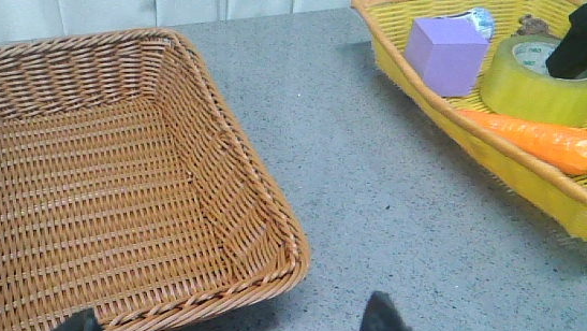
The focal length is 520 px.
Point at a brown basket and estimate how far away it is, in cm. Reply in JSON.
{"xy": [79, 171], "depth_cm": 45.4}
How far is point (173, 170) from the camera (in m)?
0.46
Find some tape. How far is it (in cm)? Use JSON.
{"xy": [518, 88], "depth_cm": 52.0}
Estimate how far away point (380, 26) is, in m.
0.55
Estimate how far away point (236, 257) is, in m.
0.39
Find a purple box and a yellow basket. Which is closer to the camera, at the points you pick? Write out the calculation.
Purple box: pixel (444, 48), depth ~ 52.2 cm
Yellow basket: pixel (559, 193), depth ~ 38.4 cm
Comparison: 38.4 < 52.2
Closer to the camera: yellow basket
